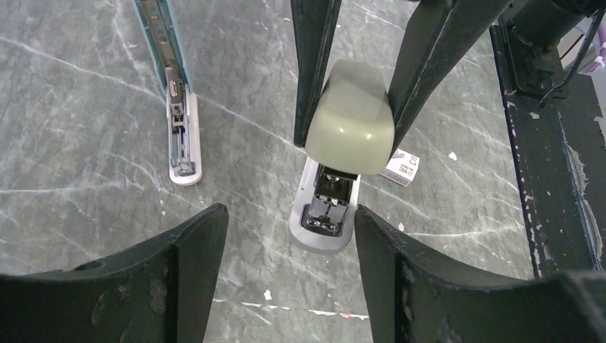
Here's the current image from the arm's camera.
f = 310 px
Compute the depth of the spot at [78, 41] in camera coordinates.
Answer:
about 349 mm
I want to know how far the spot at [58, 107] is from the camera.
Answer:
about 315 mm
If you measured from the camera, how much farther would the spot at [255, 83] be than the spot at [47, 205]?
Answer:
about 74 mm
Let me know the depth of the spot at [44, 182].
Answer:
about 285 mm
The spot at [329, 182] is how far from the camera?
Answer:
about 133 mm
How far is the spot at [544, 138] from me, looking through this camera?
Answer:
about 361 mm
